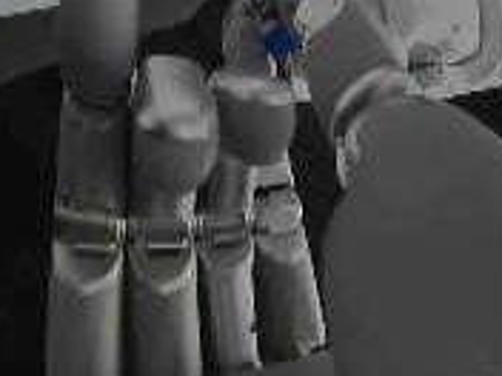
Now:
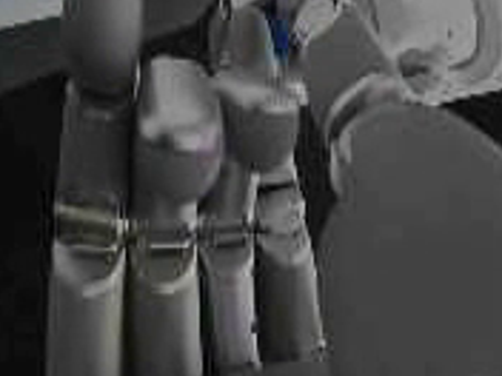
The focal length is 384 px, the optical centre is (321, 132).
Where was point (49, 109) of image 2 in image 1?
[45, 103]
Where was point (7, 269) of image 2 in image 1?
[0, 266]
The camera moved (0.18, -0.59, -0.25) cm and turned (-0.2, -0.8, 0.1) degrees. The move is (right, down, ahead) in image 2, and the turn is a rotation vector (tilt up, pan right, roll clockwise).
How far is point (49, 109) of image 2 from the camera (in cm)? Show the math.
Same point in image 1: (45, 103)
Lens distortion: too large to triangulate
Estimated depth: about 69.4 cm
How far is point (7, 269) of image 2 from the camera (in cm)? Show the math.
Same point in image 1: (0, 266)
Lens distortion: too large to triangulate
Estimated depth: about 48.3 cm
